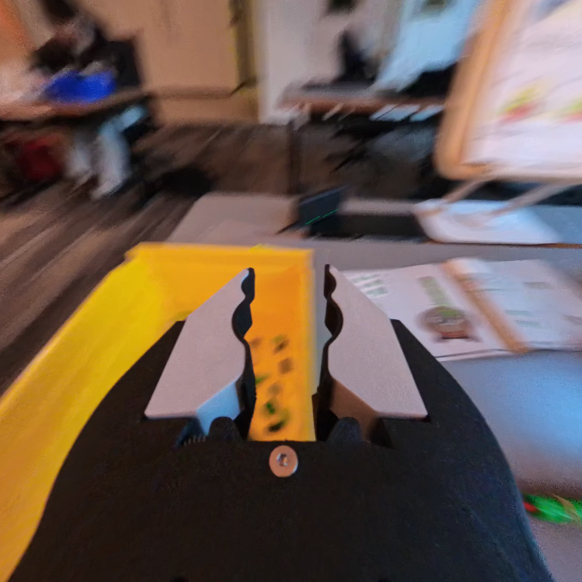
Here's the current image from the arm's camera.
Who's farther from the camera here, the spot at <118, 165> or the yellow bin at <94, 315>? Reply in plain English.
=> Between the spot at <118, 165> and the yellow bin at <94, 315>, the one lying at greater depth is the spot at <118, 165>.
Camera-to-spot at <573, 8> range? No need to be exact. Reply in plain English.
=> In this image, the depth of the spot at <573, 8> is roughly 307 mm.
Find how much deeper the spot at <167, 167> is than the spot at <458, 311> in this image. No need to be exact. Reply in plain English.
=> Seen from the camera, the spot at <167, 167> lies further off than the spot at <458, 311> by about 2303 mm.
